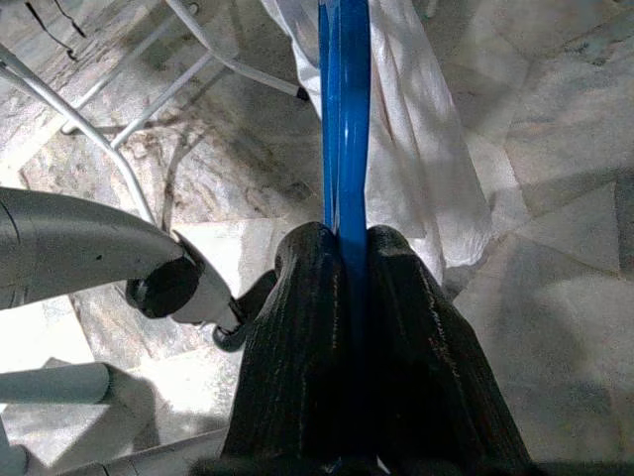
Prompt: distance from camera to the point at (178,131) in cm?
Response: approx. 96.7cm

Prompt: Who's farther from the camera here, the point at (20,150) or the point at (422,296)?
Response: the point at (20,150)

Prompt: Estimate how far from the lens the point at (589,155) is. [cm]
Response: approx. 66.7cm

Prompt: What distance is there between the point at (589,155) and the point at (197,366) in cm?
Response: approx. 78.0cm

Prompt: Along the viewing direction, how far away is the point at (210,370) in cm?
Response: approx. 73.2cm

